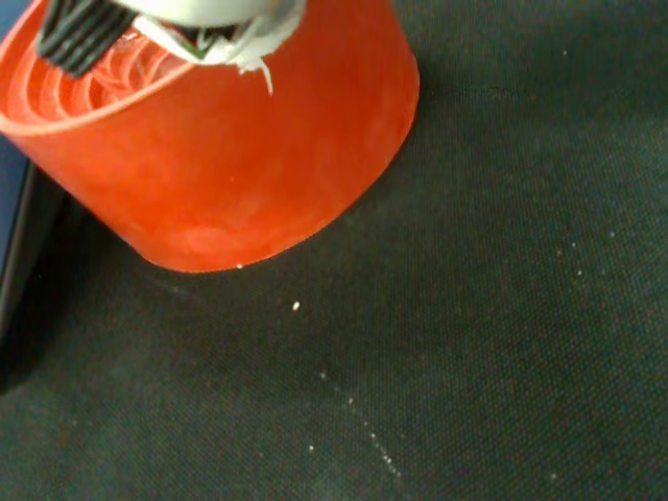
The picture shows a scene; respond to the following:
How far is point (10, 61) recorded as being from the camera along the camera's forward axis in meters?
0.158

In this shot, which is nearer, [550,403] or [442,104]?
[550,403]

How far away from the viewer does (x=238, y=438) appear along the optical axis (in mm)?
121

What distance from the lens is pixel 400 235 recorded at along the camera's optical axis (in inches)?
5.27

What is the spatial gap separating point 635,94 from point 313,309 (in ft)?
0.258

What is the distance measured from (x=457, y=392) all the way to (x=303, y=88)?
0.064 meters

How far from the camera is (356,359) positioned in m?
0.120

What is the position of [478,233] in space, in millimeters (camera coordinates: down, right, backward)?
(-4, 28, -126)

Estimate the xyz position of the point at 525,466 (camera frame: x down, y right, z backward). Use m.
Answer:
(0.032, 0.028, -0.097)

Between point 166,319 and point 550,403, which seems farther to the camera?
point 166,319

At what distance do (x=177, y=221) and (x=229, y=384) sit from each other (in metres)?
0.037

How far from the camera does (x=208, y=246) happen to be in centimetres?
14.5

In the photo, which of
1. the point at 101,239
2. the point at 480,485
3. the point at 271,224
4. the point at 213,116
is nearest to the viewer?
the point at 480,485

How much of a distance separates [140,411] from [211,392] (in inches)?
0.67

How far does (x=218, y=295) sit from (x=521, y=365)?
0.230ft

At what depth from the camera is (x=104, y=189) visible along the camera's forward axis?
0.437ft

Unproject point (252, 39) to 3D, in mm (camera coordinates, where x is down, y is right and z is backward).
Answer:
(-38, -15, -114)

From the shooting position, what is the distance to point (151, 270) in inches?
6.32

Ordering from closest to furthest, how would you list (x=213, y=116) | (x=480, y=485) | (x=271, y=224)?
(x=480, y=485), (x=213, y=116), (x=271, y=224)

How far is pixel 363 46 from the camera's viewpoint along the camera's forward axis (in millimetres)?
135

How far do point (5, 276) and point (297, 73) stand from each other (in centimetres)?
9.0

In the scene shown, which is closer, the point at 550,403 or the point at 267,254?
the point at 550,403

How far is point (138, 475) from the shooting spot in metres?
0.125
